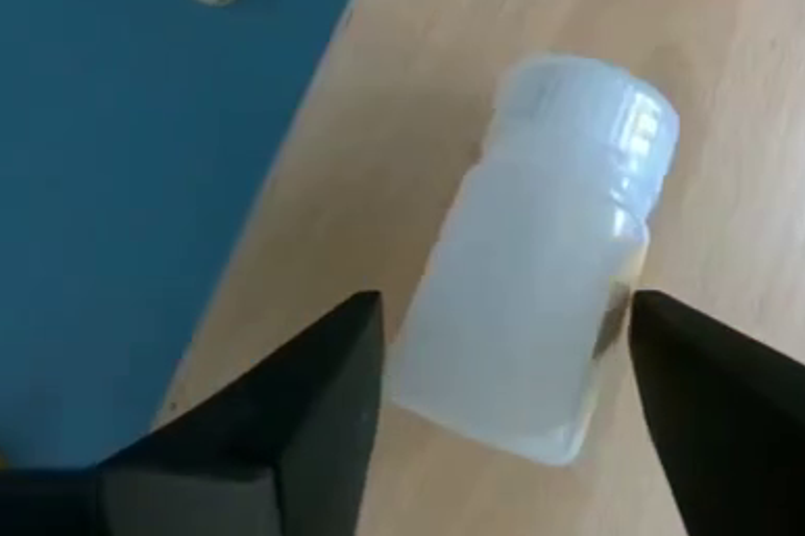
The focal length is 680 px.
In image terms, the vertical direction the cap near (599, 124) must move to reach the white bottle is down.
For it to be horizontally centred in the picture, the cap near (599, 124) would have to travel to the left.
